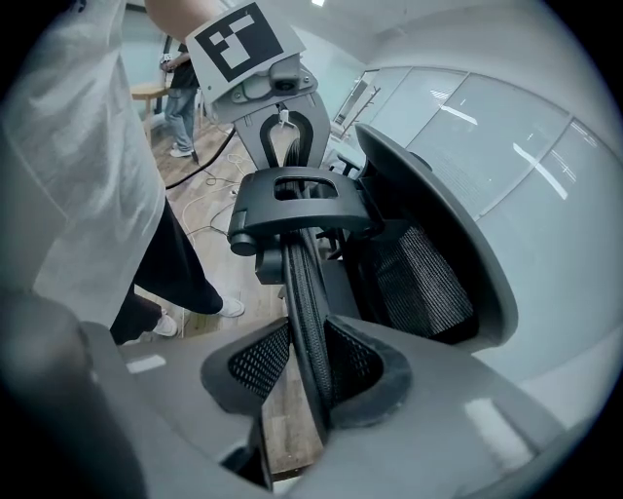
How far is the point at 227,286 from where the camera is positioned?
2.930 ft

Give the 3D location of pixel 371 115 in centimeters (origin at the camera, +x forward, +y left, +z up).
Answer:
(184.3, -98.0, 218.9)

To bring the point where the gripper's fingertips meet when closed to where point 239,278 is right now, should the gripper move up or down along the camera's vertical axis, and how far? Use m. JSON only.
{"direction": "down", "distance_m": 0.157}

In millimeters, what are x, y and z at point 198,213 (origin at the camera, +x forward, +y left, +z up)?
(1029, 944, 285)

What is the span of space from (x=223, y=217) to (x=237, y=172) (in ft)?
2.411

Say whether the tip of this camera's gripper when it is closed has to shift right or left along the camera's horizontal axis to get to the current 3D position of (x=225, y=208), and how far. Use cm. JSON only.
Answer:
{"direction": "left", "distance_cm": 76.9}

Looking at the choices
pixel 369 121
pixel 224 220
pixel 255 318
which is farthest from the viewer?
pixel 369 121

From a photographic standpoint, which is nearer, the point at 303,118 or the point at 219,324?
the point at 303,118

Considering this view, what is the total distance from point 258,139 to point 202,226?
1.178 m

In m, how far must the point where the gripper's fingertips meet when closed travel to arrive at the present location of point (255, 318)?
0.945

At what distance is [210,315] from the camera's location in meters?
0.752

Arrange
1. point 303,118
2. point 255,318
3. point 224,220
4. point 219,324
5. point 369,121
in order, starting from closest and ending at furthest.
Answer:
1. point 303,118
2. point 219,324
3. point 255,318
4. point 224,220
5. point 369,121

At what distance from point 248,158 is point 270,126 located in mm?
2087

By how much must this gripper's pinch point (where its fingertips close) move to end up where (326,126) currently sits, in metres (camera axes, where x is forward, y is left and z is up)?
(0.031, -0.023, 0.190)

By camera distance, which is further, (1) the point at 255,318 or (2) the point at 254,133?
(1) the point at 255,318

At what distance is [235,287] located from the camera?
2.995 ft

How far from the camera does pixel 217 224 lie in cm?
107.9

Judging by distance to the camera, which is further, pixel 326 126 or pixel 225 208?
pixel 225 208

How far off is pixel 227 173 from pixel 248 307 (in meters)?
1.419

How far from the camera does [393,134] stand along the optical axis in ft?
4.653

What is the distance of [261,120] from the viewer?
0.411ft

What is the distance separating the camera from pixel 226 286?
2.920 feet

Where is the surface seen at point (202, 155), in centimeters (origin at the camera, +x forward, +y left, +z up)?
(138.3, 133.3, 113.6)

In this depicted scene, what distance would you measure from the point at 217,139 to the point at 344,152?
6.142 feet

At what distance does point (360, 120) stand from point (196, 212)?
2.911m

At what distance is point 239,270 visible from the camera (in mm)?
992

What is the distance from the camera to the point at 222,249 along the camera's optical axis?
0.998m
